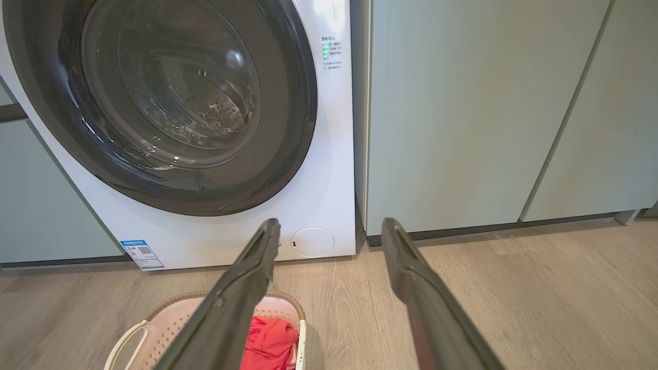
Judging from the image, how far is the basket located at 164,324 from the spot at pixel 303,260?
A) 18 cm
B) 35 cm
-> B
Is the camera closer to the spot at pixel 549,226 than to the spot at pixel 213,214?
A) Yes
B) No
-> B
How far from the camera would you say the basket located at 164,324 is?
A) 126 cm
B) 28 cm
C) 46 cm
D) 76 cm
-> C
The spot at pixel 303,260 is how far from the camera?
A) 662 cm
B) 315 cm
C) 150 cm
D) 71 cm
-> D
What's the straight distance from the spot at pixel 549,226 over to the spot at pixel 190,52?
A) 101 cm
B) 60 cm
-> A
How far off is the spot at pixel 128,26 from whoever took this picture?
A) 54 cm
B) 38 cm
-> B
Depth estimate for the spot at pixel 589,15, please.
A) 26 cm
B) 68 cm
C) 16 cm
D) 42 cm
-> D
